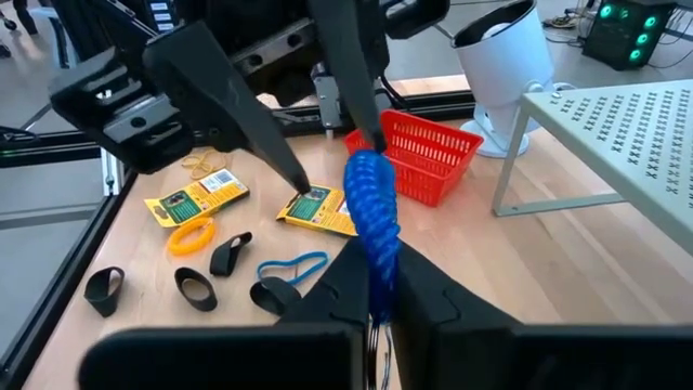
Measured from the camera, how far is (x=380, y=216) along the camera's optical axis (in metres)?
0.095

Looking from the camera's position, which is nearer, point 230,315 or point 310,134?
point 230,315

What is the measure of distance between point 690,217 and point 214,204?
1.424ft

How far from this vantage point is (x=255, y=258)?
1.259 ft

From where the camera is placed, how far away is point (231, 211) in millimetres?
445

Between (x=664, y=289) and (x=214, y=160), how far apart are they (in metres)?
0.562

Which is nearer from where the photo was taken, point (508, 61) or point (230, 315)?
point (230, 315)

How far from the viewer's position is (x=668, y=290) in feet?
1.083

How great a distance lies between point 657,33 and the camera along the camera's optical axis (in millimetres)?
2577

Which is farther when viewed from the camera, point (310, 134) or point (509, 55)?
point (310, 134)

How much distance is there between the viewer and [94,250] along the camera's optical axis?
0.411 meters

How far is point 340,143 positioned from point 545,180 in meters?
0.298

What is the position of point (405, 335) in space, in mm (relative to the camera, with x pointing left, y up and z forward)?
(-14, -31, 78)

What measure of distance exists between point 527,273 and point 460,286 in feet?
1.082

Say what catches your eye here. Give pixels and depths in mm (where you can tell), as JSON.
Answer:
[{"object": "yellow packets", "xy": [197, 199], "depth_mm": 450}, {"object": "blue coil", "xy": [371, 211]}]

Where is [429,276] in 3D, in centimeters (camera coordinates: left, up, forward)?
(-1.9, -1.8, 7.7)

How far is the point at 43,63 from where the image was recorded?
320.2 centimetres

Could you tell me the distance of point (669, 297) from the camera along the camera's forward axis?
325 mm
